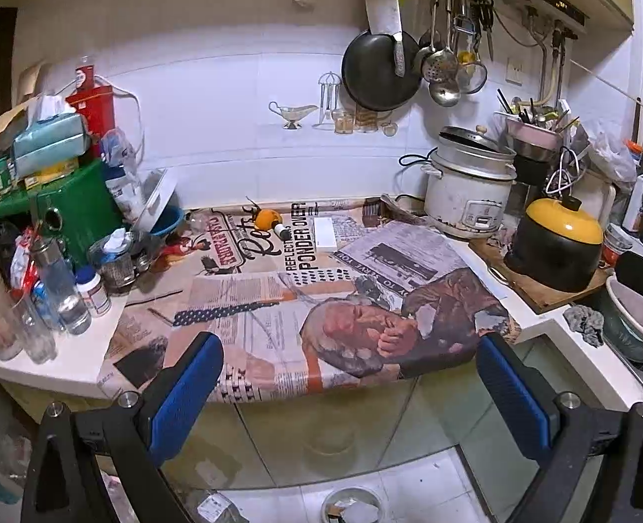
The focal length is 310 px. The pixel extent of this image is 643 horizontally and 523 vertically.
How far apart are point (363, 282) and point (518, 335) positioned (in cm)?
34.2

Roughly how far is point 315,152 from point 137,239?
526mm

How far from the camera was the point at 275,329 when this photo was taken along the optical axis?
51.4 cm

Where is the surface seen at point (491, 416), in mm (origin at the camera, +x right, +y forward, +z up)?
(513, 755, -492)

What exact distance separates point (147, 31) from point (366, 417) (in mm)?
1074

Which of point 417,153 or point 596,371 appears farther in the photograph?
point 417,153

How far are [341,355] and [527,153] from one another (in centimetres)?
82.2

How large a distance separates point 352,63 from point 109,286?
2.472ft

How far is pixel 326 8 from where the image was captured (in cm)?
59.0

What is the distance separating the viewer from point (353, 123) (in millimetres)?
792

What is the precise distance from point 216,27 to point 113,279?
644 millimetres

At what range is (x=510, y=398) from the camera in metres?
0.079

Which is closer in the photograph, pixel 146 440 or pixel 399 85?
pixel 146 440

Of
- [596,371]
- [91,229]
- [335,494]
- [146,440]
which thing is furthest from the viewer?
[335,494]

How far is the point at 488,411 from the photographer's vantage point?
2.516ft

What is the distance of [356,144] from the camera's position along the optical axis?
82.9cm

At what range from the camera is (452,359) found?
1.565 feet

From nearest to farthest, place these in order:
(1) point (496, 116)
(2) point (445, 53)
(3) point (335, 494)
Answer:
(2) point (445, 53), (3) point (335, 494), (1) point (496, 116)

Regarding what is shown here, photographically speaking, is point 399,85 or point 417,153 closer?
point 399,85

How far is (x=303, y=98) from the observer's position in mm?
732

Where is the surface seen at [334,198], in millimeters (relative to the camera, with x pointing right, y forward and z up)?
(38, 909, 188)

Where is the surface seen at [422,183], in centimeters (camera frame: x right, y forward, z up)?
(32.5, 93.3, 25.1)

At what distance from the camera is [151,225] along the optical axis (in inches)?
25.64
